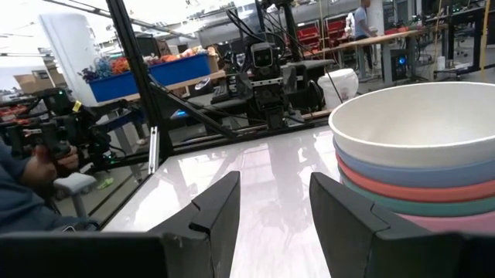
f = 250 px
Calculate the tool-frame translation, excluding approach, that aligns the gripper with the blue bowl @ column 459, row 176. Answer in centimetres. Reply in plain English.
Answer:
To line the gripper up with the blue bowl @ column 459, row 176 in its own frame, it should move 13.7 cm to the right and 2.9 cm down.
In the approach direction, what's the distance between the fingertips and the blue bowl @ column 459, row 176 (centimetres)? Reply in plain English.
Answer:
Along where the gripper points, the separation between its tips and the blue bowl @ column 459, row 176 is 5.7 cm.
